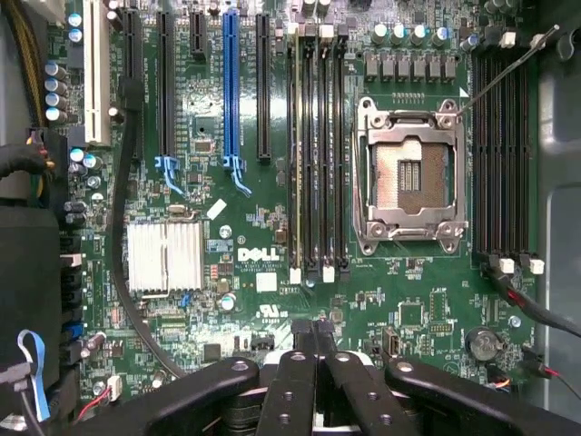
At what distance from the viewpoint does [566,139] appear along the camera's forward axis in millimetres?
225

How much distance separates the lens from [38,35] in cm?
21.2

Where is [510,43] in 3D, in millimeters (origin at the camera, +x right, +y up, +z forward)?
(138, 112, 221)

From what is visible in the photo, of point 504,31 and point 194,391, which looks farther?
point 504,31

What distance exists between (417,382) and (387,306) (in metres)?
0.149

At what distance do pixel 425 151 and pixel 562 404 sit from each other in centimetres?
18.7

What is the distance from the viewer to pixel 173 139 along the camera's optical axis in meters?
0.227

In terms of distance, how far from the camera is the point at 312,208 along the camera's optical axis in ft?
0.761

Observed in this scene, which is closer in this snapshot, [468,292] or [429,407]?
[429,407]

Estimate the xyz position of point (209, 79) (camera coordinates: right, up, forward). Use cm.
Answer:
(-5.2, 9.2, 22.9)

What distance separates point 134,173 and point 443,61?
0.709 ft

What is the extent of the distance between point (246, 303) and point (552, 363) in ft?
0.683

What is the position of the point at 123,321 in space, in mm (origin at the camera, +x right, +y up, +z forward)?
(-107, -64, 229)

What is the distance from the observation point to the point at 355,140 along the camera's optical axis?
23.0 centimetres

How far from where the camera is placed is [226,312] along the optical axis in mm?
232

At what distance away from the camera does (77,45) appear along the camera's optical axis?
0.219 metres

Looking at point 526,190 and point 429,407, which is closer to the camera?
point 429,407

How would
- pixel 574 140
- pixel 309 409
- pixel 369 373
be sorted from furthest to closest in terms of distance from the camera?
pixel 574 140, pixel 369 373, pixel 309 409

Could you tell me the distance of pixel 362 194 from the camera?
0.235m

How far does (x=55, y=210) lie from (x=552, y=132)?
320mm

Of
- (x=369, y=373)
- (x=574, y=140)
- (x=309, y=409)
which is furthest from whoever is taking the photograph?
(x=574, y=140)

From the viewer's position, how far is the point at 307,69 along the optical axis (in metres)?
0.230

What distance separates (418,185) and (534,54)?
0.122 meters
